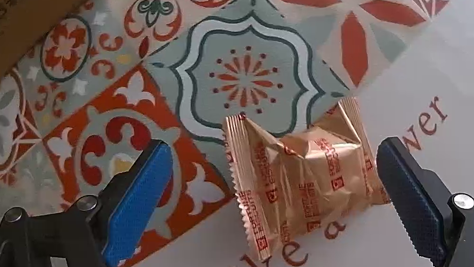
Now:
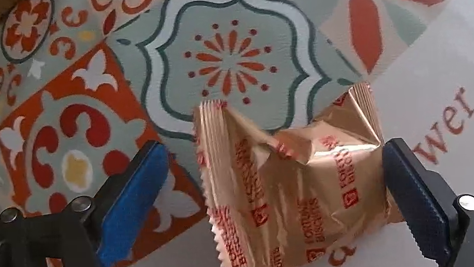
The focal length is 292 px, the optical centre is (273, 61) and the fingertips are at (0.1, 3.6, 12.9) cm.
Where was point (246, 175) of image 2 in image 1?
[262, 167]
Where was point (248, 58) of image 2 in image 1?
[259, 77]
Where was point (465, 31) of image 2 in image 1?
[444, 48]
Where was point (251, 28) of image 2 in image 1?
[261, 52]
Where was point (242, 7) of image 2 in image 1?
[253, 35]
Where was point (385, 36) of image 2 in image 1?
[370, 55]
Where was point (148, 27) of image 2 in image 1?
[177, 52]
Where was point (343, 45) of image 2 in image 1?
[335, 65]
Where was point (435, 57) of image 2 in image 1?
[414, 71]
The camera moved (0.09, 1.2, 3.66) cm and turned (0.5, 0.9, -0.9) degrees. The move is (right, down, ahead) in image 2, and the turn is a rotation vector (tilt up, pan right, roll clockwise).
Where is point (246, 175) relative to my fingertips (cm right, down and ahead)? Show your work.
Same point in image 1: (262, 167)
Lens distortion: small
With the camera's turn undone = (262, 167) rotated by (-0.5, -0.9, 0.9) degrees = (256, 170)
Disparity in x = 256 - 246 = 10 px
Pixels from centre = 256 - 273 = -17 px
Depth = (focal length * move right - pixels from centre * move ahead) / disparity = (292 * 0.09 - (-17) * 3.66) / 10 = (26.28 - (-62.22)) / 10 = 88.5 / 10 = 8.8 cm
Right of the camera ~ -0.9 cm
Down from the camera ~ 3.6 cm
From the fingertips = (right, down, depth) - fingertips = (-0.9, 3.6, 8.8) - (0.1, 3.6, 12.9) = (-1.0, 0.0, -4.1) cm
Would the fingertips close on that exact spot? maybe
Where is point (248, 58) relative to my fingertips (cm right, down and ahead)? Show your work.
Same point in image 1: (259, 77)
Lens distortion: small
With the camera's turn undone = (259, 77) rotated by (-0.5, -0.9, 0.9) degrees = (254, 79)
Disparity in y = 79 - 58 = 21 px
Pixels from centre = 79 - 61 = 18 px
Depth = (focal length * move down - pixels from centre * move ahead) / disparity = (292 * 1.2 - 18 * 3.66) / 21 = (350.4 - 65.88) / 21 = 284.52 / 21 = 13.5 cm
Right of the camera = (x - centre x) * depth / focal length = (248 - 273) * 13.5 / 292 = -1.2 cm
Down from the camera = (y - centre y) * depth / focal length = (58 - 61) * 13.5 / 292 = -0.1 cm
From the fingertips = (right, down, depth) - fingertips = (-1.2, -0.1, 13.5) - (0.1, 3.6, 12.9) = (-1.3, -3.7, 0.6) cm
Would the fingertips close on that exact spot? no
